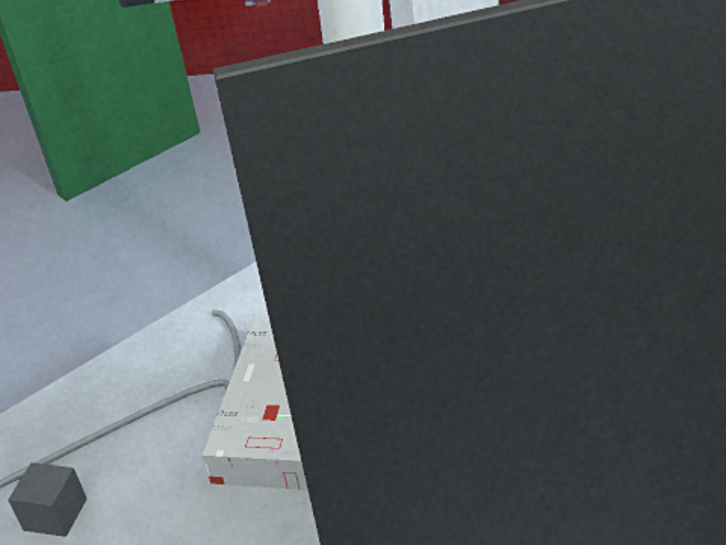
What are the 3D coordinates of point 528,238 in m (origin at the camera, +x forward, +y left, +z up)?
(0.465, -0.073, 0.015)

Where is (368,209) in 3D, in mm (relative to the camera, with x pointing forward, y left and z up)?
(436, -2, 26)

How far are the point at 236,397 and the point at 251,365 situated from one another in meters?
0.04

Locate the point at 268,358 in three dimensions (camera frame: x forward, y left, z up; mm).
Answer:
(960, 86, -78)

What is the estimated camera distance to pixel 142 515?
87.9cm

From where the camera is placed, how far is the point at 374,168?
42.5 cm

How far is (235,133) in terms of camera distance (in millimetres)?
400

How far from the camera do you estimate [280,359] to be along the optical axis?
18.56 inches

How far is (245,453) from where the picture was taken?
0.87 m

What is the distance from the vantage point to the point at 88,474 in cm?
92.3

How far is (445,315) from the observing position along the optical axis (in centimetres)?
48.0

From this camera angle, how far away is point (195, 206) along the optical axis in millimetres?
2783

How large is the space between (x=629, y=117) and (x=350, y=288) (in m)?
0.14

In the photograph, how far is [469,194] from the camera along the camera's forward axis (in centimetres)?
44.4
